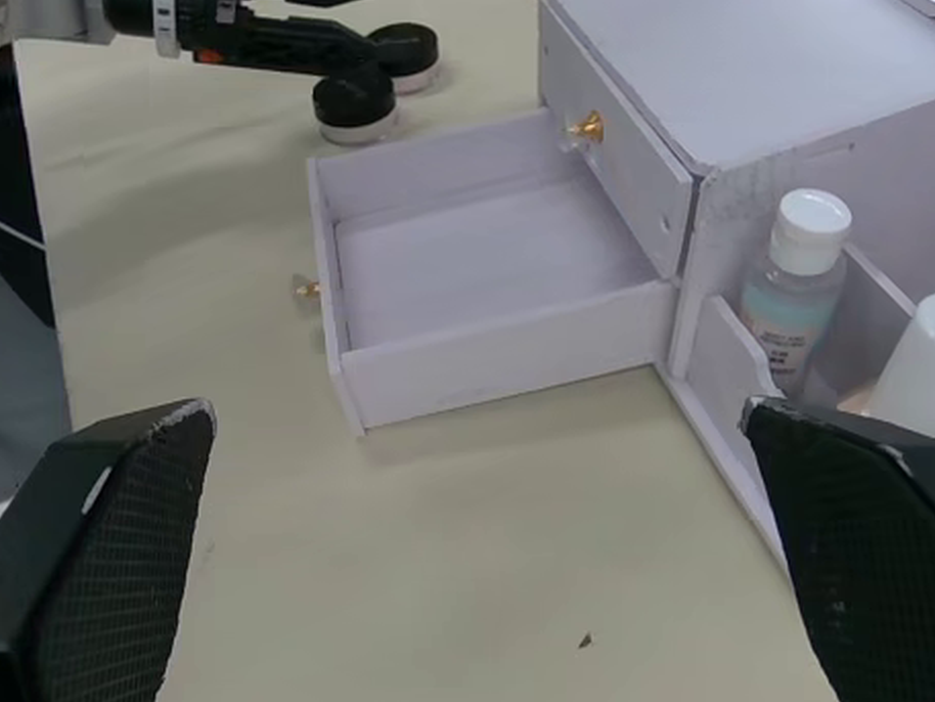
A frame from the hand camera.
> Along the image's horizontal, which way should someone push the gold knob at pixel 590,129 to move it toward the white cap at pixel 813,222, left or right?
right
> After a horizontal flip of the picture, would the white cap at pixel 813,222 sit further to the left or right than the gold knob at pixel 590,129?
left
